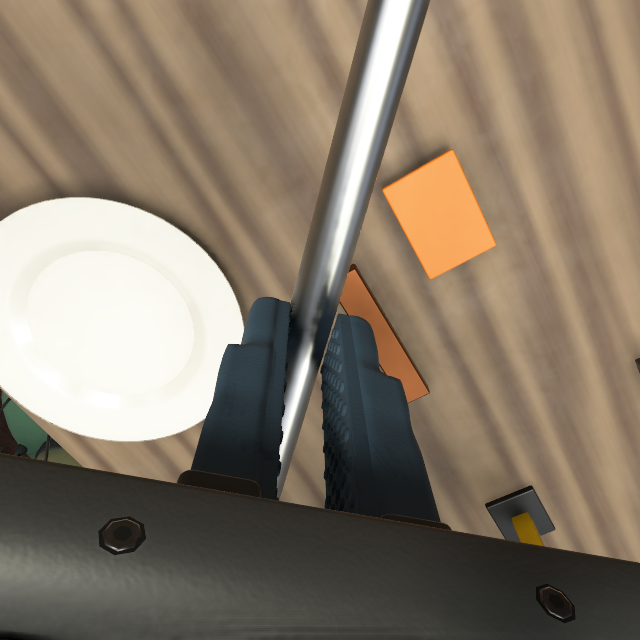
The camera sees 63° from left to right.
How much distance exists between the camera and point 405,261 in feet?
1.581

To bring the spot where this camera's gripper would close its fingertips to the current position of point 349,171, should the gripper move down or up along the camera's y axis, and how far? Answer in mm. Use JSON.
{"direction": "up", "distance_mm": 41}

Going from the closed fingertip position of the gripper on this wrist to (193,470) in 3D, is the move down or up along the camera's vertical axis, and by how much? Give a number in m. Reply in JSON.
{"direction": "down", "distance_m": 0.018}

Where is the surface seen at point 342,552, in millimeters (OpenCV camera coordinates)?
(3, 27, 60)

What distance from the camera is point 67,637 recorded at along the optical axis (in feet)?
0.151

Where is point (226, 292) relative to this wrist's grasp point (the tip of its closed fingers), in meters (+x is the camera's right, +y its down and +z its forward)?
(-0.081, -0.030, 0.322)

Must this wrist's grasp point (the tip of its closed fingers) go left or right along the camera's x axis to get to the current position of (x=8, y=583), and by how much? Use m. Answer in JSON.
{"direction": "left", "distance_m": 0.025}

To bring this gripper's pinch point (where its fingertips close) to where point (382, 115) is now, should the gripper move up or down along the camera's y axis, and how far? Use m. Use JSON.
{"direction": "up", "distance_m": 0.052}

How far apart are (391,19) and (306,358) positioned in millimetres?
87

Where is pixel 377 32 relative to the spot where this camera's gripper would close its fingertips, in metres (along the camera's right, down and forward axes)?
(0.016, -0.067, -0.039)

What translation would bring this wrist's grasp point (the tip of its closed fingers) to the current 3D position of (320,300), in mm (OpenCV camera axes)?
(4, -10, -11)

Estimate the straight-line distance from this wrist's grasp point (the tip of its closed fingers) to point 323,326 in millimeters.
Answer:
8

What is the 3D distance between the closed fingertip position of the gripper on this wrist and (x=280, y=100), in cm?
32.2

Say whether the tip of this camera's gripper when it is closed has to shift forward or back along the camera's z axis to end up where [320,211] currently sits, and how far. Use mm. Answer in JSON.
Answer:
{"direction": "back", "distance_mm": 19}

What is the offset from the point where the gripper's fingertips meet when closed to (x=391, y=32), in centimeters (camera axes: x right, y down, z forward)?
(1.9, -6.7, -4.0)

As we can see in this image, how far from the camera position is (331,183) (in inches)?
5.08

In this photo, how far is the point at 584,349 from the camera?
1.733ft

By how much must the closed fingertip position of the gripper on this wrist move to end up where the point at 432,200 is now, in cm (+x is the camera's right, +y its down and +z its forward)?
(9.8, -10.5, 28.3)
